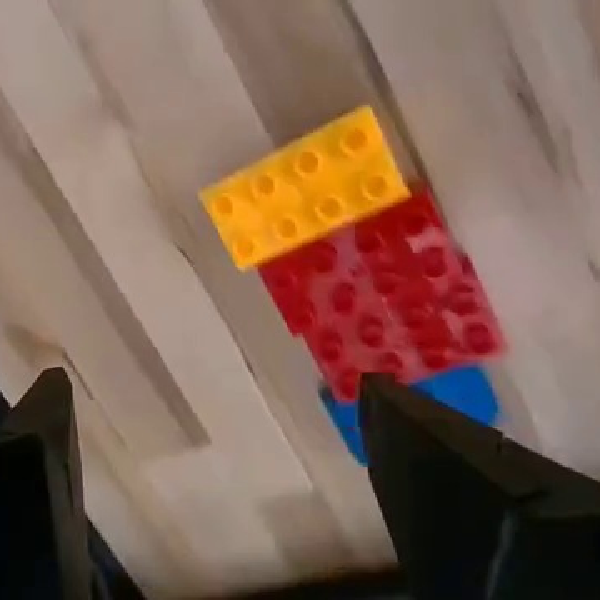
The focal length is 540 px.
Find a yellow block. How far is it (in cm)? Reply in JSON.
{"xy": [305, 189], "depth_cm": 18.0}
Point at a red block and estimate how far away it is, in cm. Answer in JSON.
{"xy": [389, 287], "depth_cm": 18.7}
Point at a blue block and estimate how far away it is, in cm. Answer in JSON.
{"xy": [465, 394], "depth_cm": 20.3}
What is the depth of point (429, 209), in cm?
17.8
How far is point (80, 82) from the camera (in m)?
0.20
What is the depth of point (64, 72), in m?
0.20
